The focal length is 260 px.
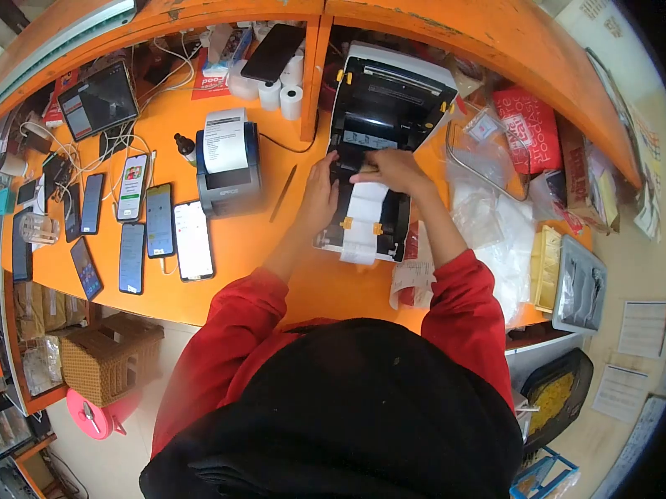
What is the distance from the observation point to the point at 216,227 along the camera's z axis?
49.0cm

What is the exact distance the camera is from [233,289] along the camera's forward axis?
0.353 metres

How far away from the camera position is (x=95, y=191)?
1.415ft

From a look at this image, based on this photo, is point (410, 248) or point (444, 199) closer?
point (410, 248)

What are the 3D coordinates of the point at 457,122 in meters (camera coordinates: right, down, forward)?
(0.354, -0.344, 0.585)

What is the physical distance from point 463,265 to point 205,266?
18.57 inches

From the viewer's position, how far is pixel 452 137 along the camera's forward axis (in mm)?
585

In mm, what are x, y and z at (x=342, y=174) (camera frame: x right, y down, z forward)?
(20, -141, 468)

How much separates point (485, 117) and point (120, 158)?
3.173 feet

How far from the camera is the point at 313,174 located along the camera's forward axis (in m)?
0.431

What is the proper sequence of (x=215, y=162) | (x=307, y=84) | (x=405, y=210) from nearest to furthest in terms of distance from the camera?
1. (x=307, y=84)
2. (x=215, y=162)
3. (x=405, y=210)

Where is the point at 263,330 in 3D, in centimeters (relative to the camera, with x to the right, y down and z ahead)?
(-9.6, 11.4, 33.8)

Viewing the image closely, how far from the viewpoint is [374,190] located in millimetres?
453

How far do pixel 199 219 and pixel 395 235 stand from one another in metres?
0.397

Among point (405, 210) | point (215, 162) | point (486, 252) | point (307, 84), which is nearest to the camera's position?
point (307, 84)

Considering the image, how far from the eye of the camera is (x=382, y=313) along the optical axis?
1.705 ft

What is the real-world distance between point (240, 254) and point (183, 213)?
6.24 inches

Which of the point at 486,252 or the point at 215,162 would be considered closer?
the point at 215,162

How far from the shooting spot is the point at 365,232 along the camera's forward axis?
0.466m

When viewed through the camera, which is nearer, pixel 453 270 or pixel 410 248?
pixel 453 270

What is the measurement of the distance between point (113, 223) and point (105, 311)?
1016mm

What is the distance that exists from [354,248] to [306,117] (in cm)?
26.5

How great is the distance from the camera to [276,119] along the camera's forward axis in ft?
1.746
